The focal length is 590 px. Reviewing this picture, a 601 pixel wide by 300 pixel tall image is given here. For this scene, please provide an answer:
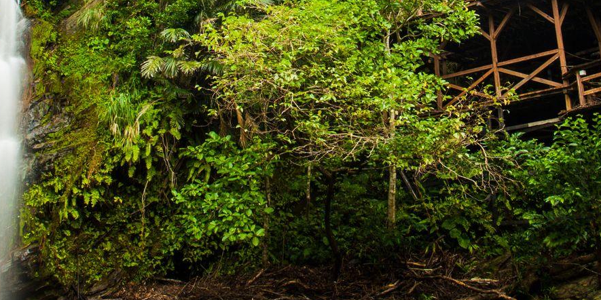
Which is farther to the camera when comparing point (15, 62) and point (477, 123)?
point (15, 62)

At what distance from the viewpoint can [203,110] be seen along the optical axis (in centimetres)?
1292

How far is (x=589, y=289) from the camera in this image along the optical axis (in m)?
9.79

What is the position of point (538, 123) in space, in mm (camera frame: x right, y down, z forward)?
(5271, -619, 13043)

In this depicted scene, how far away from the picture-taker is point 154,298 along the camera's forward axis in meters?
11.6

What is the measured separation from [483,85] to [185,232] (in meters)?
8.88

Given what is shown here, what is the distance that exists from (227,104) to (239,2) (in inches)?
81.8

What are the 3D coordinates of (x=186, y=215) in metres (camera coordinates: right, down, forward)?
(-2.08, 1.17, 10.98)

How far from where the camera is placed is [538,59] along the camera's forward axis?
1786 centimetres

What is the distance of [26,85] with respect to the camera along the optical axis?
13.9 m

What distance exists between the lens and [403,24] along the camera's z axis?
1197 cm

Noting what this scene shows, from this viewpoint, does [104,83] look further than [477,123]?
Yes

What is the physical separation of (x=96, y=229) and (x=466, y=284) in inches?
288

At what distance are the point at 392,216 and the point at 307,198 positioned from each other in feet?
6.87

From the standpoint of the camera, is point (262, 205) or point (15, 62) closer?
point (262, 205)

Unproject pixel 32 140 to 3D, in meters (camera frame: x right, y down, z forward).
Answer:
(-5.84, -0.24, 13.00)

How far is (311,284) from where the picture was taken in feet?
37.5

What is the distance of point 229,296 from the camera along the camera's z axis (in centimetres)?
1119

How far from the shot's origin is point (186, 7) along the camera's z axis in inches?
524

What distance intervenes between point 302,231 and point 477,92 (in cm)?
441

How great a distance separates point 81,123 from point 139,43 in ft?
7.24
